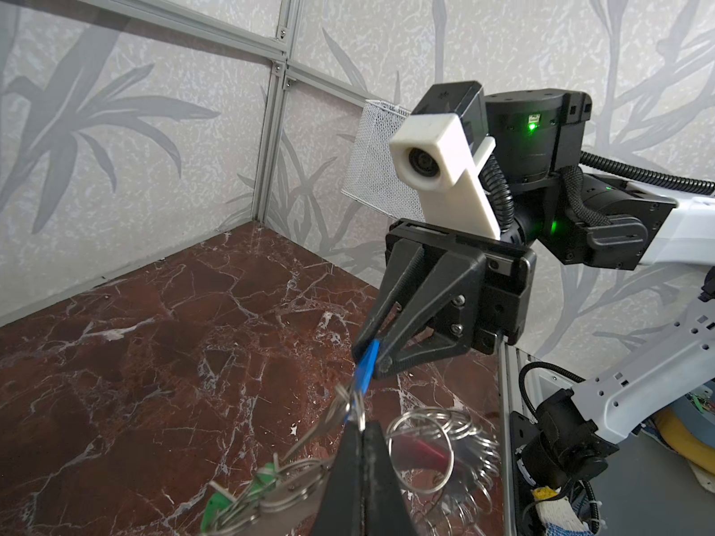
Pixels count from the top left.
Tell me how far into the scene the spot at pixel (103, 511) sits, measured from the camera. In m, please. Format: JSON Answer: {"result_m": 0.303}
Depth estimate for the spot at pixel (596, 80), please. In m, please. Format: JSON Answer: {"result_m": 0.519}
The spot at pixel (317, 297) closer than 0.84m to the lens? Format: JSON Answer: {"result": true}
